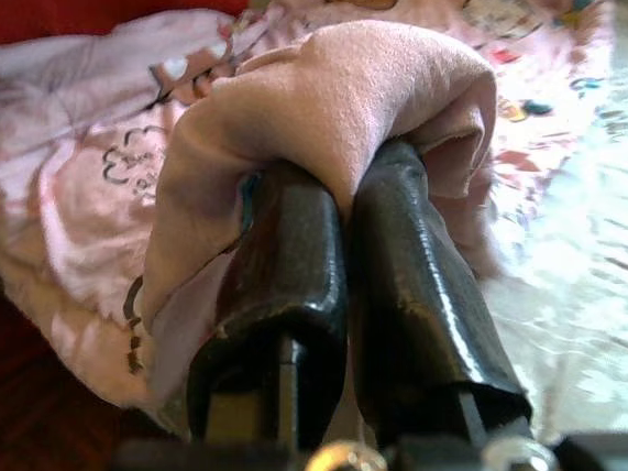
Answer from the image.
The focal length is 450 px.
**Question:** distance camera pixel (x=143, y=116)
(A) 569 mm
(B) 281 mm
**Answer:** (A)

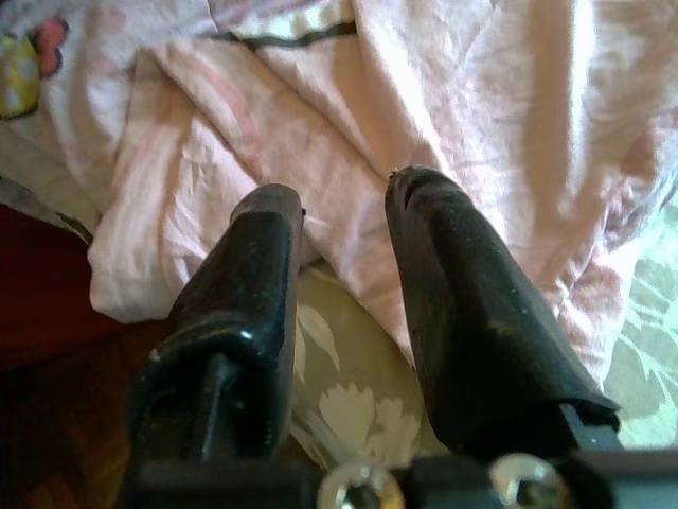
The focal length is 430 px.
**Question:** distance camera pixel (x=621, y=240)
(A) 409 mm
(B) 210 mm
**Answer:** (B)

